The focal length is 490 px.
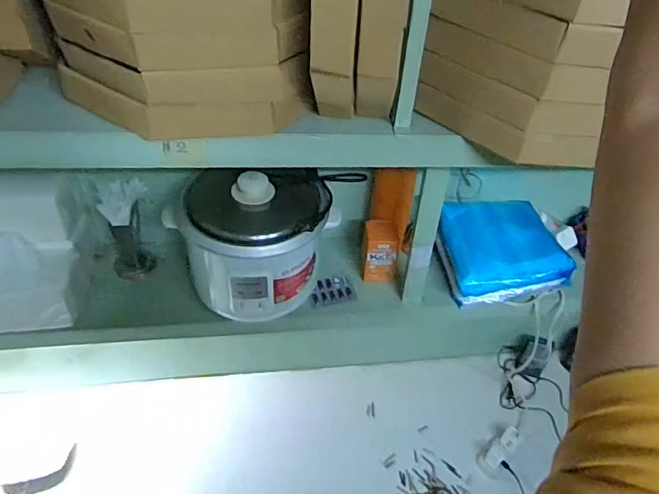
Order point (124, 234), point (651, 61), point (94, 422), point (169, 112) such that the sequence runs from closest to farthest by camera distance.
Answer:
point (651, 61), point (169, 112), point (124, 234), point (94, 422)

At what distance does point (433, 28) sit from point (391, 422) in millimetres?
1048

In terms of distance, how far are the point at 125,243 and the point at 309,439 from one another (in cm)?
68.4

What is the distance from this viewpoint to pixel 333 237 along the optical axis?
99.7cm

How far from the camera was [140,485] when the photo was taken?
1.250 m

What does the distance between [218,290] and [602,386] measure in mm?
751

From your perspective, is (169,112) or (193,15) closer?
(193,15)

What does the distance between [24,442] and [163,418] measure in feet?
0.924

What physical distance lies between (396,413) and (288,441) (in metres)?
0.287

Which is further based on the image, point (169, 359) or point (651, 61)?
point (169, 359)

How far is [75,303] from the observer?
887 millimetres

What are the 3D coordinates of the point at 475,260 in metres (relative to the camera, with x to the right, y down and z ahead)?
(0.284, 0.026, 0.938)

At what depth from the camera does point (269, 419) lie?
4.306 feet

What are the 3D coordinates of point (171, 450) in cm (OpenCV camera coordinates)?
(-38.3, 49.8, 127.9)

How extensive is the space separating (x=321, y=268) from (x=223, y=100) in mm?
504

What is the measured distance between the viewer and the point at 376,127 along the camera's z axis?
58.6cm

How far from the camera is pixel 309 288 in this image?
94.9cm

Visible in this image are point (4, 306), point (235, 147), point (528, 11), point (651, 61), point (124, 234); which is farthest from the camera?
point (124, 234)

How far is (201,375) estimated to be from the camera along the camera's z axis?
4.319 ft

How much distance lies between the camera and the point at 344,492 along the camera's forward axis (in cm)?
124.5

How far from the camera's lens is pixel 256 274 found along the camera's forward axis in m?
0.807

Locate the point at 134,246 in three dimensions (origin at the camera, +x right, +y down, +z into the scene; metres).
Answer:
(-0.372, -0.003, 0.984)

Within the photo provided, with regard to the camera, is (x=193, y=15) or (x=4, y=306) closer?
(x=193, y=15)
